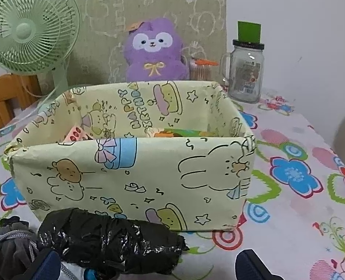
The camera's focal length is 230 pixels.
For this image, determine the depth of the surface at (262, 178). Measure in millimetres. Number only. 265
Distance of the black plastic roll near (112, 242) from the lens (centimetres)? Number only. 14.6
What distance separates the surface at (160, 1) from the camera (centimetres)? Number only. 51.8
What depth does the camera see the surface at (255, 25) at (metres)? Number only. 0.424
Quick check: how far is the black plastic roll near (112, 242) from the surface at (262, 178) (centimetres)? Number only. 19.8
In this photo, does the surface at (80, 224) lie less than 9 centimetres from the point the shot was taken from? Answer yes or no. No.
